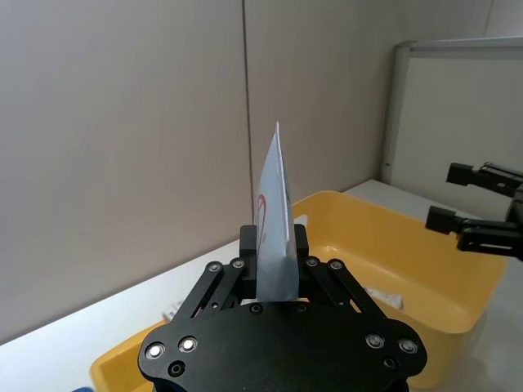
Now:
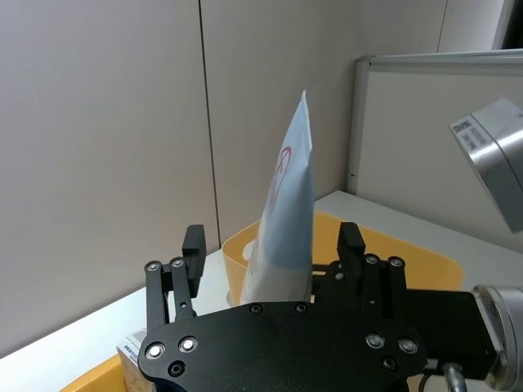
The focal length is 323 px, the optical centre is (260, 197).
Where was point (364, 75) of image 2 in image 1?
[404, 61]
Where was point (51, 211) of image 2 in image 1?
[101, 187]
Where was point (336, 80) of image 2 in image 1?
[374, 66]
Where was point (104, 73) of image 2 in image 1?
[152, 57]
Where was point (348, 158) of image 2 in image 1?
[383, 147]
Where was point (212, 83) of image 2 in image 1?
[252, 68]
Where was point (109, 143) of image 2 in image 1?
[154, 124]
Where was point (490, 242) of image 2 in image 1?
out of view
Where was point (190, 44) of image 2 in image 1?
[233, 29]
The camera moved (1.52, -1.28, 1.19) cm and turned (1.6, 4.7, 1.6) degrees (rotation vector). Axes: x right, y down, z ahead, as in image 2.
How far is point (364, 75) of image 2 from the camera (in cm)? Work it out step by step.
Match in image 1: (404, 61)
Lens distortion: small
Corrected for the turn = (404, 61) rotated by (-1.6, -4.7, -1.6) degrees = (368, 72)
Parallax in x = 368 - 364 = 4 px, too small to triangulate
Depth by eye ~ 80.6 cm
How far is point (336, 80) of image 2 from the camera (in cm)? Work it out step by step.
Match in image 1: (374, 66)
Lens distortion: small
Corrected for the turn = (374, 66) rotated by (-1.6, -4.7, -1.6) degrees = (341, 77)
Parallax in x = 341 - 336 = 5 px, too small to triangulate
Depth by eye ~ 78.3 cm
